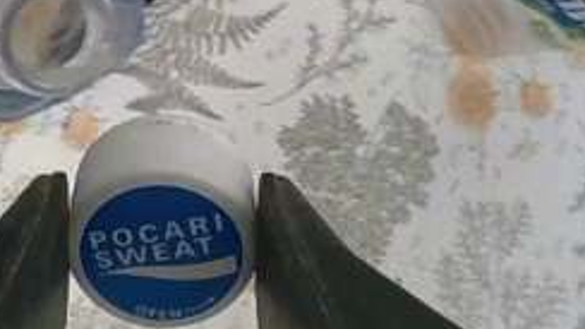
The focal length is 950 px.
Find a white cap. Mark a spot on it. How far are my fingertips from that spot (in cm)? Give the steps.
Where the fingertips would meet: at (167, 199), depth ~ 14.9 cm
White cap: at (161, 229), depth ~ 14.0 cm
Forward = object depth - fingertip depth = 14.0 - 14.9 = -0.9 cm
Right of the fingertips ~ -0.1 cm
Down from the fingertips ~ 0.3 cm
Total distance = sqrt(forward**2 + right**2 + down**2) = sqrt((-0.9)**2 + (-0.1)**2 + 0.3**2) = 1.0 cm
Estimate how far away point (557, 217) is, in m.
0.52
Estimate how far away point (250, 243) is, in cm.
14.2
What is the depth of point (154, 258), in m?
0.14
